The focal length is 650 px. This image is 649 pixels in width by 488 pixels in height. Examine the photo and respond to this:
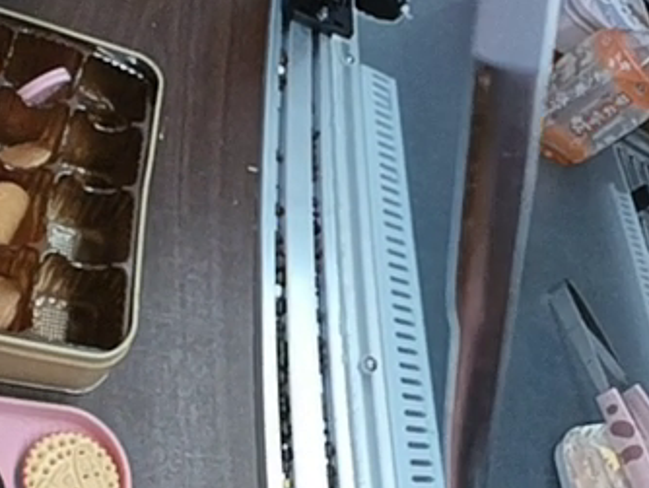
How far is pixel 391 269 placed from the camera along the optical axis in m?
0.472

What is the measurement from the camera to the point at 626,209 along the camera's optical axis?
730 mm

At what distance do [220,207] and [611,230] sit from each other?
0.467m

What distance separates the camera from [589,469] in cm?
45.7

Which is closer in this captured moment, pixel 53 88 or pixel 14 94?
pixel 14 94

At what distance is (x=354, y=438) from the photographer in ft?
1.276

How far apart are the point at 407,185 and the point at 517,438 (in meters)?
0.217

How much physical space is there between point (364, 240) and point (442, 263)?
0.242 feet

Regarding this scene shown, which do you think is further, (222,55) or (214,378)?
(222,55)

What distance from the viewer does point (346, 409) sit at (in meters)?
0.397

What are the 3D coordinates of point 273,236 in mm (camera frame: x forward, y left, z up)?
(432, 34, 5)

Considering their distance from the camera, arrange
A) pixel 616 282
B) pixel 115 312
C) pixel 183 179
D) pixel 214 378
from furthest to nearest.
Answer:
1. pixel 616 282
2. pixel 183 179
3. pixel 214 378
4. pixel 115 312

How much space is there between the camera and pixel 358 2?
60.4cm

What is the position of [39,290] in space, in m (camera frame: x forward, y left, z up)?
(0.299, 0.139, -0.021)

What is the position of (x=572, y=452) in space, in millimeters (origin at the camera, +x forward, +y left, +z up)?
(459, -187, -161)

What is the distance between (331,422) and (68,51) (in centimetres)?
26.6

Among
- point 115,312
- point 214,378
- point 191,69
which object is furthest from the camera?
point 191,69

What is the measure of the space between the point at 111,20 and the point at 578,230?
0.484m

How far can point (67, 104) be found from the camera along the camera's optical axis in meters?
0.327

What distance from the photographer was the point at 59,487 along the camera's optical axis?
277mm

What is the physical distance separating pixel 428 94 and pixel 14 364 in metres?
0.451

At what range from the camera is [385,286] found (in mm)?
461
